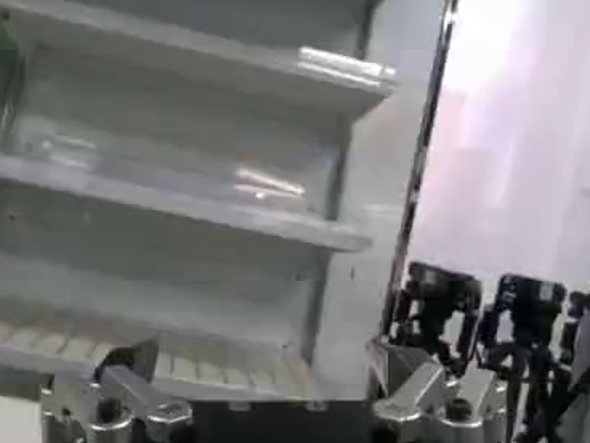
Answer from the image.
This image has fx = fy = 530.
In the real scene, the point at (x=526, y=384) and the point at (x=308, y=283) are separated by 0.63 m, point to point.
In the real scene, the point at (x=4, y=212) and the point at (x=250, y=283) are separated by 0.68 m, point to point.
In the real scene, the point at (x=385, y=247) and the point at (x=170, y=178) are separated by 0.64 m, point to point.
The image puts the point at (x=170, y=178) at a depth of 1.43 m.
